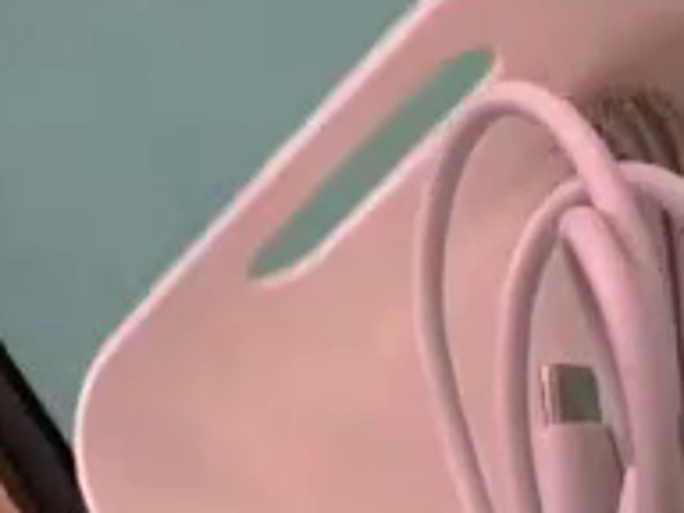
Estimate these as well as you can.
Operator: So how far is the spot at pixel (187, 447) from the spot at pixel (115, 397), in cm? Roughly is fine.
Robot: 2 cm.
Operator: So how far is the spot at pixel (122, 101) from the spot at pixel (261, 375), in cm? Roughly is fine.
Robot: 10 cm.
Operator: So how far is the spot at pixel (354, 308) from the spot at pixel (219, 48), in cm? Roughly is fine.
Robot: 8 cm.
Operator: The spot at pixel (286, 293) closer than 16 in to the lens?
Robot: Yep.
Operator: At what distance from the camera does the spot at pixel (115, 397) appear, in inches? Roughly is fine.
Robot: 8 in.
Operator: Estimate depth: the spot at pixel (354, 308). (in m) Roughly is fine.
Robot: 0.24 m.
